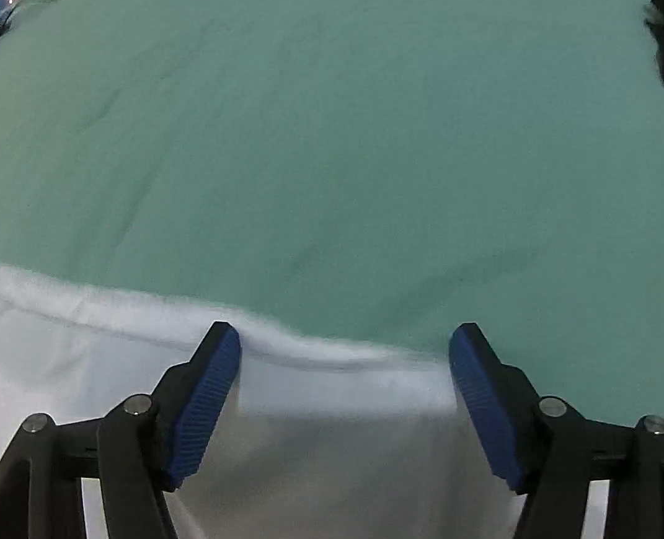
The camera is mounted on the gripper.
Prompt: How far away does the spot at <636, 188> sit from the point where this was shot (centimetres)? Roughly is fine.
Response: about 14 cm

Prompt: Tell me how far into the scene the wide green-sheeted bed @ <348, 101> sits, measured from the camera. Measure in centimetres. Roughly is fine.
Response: about 18 cm

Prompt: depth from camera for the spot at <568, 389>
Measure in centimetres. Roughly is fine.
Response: about 11 cm

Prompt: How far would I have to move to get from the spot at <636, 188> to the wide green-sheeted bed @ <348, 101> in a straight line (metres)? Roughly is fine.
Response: about 0.16 m

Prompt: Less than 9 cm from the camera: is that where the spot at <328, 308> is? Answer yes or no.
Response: no

